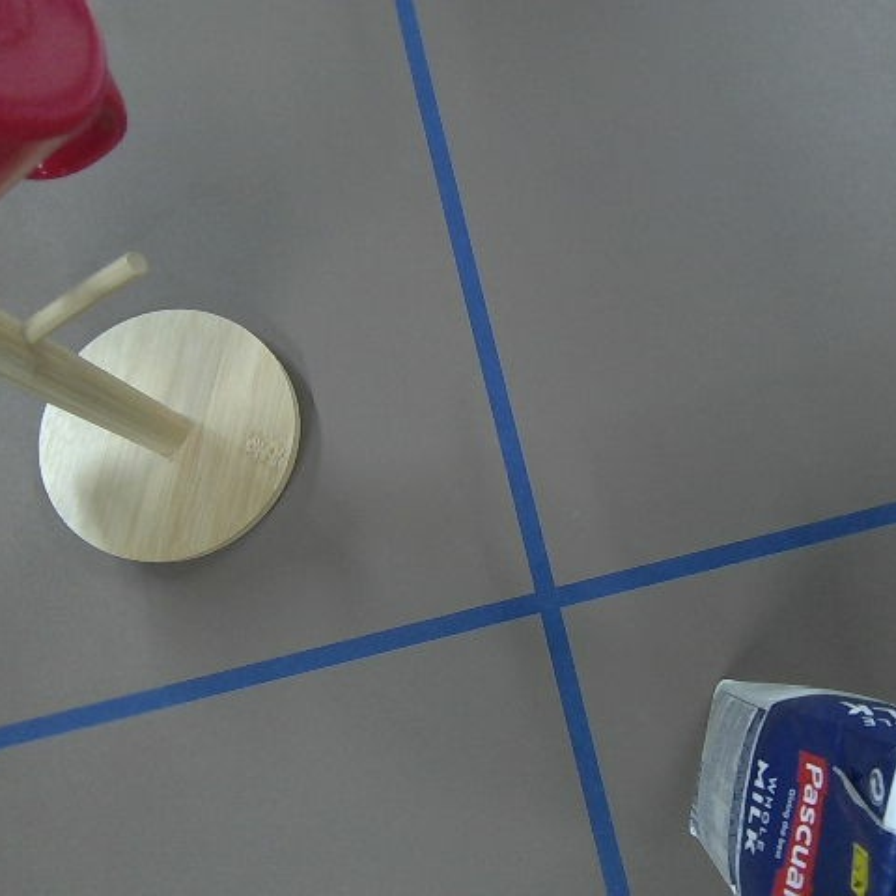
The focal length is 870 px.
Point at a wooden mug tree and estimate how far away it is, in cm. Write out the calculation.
Position in the image: (168, 443)
Edge pixels: (40, 451), (242, 326)
Apparent size = √((242 - 40)² + (451 - 326)²) = 238 px
Physical size ≈ 11.5 cm
Depth = focal length × physical size / apparent size = 870 × 11.5 / 238 = 42.0 cm
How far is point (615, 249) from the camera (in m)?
0.457
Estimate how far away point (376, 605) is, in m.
0.422
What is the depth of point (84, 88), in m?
0.184
